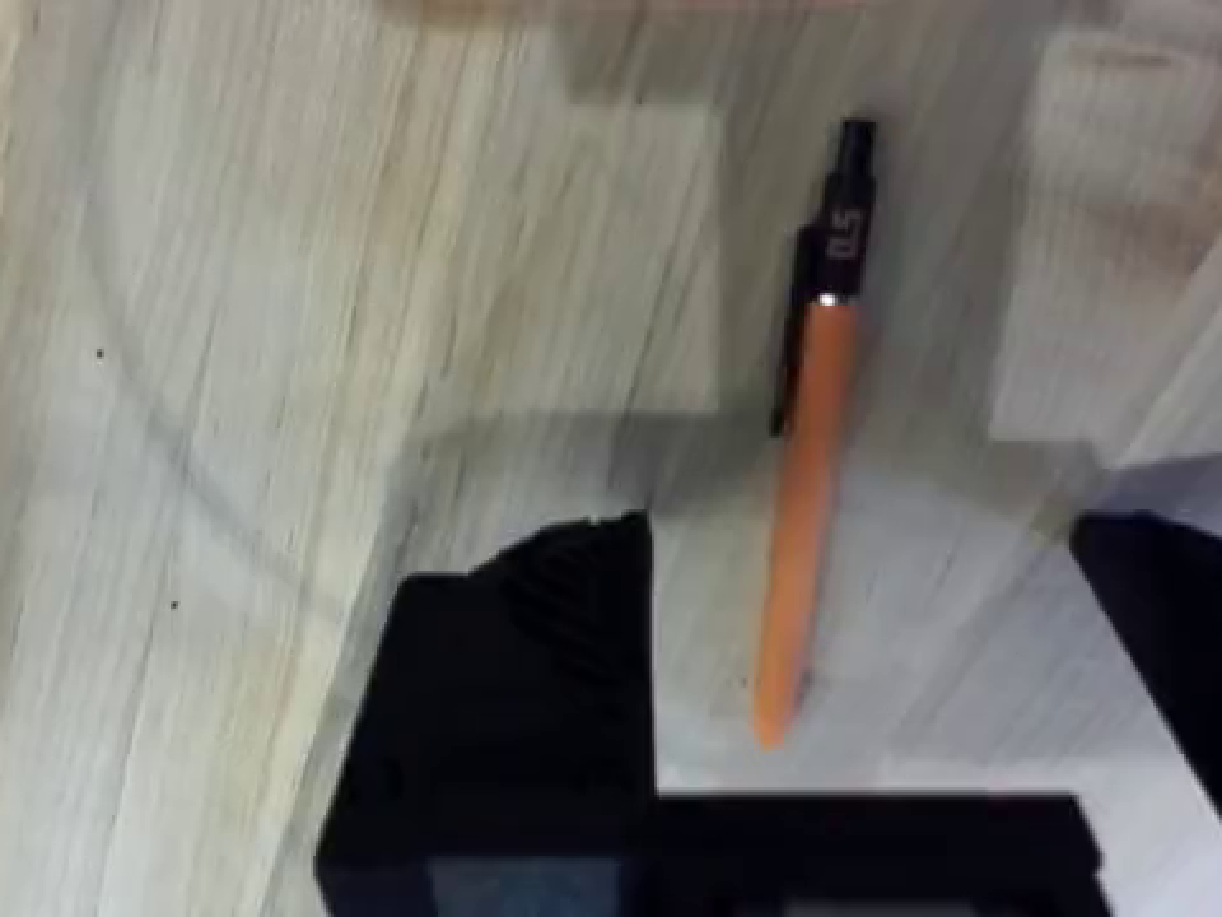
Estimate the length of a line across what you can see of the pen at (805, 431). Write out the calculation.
True size ~ 1.5 cm
Opposite edges: (773, 427), (844, 437)
Apparent size = sqrt((844 - 773)**2 + (437 - 427)**2) = 72 px
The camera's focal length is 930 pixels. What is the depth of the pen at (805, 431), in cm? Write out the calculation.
Depth = focal length * true size / apparent size = 930 * 1.5 / 72 = 19.4 cm
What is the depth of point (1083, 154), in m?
0.17
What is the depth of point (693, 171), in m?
0.18
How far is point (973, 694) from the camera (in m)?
0.23
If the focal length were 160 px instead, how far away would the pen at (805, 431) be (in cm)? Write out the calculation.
Depth = focal length * true size / apparent size = 160 * 1.5 / 72 = 3.3 cm
